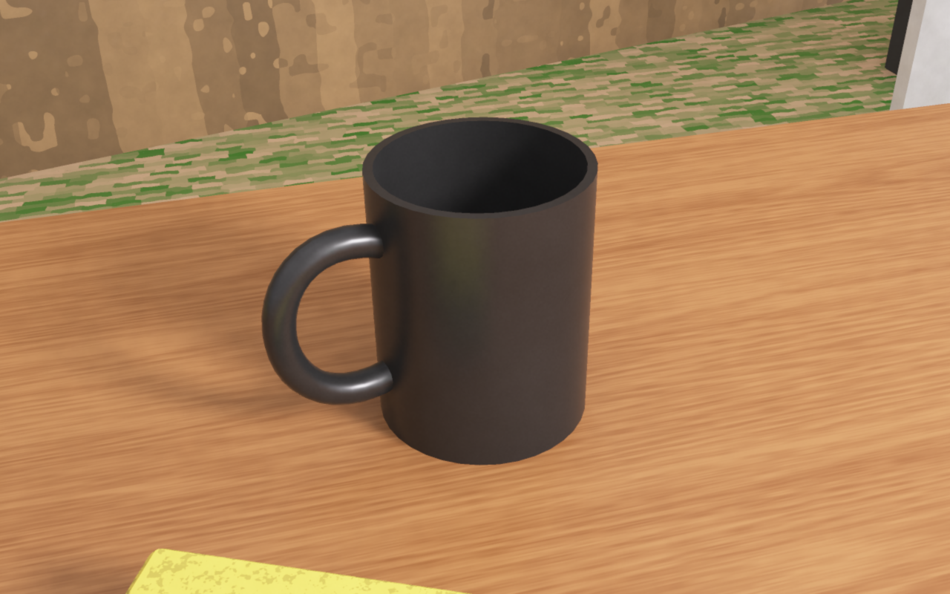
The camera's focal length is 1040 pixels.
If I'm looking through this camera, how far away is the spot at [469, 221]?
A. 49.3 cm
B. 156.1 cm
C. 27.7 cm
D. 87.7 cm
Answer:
C.
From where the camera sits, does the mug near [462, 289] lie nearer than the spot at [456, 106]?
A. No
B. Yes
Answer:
B.
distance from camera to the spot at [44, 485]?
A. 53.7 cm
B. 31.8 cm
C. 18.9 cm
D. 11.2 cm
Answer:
B.
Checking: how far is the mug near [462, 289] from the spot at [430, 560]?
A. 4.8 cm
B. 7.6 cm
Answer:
B.
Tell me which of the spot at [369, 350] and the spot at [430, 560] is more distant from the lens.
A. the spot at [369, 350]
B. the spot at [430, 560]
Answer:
A.
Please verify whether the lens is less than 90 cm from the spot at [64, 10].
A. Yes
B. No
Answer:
B.
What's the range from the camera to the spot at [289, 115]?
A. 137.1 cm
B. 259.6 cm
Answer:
B.
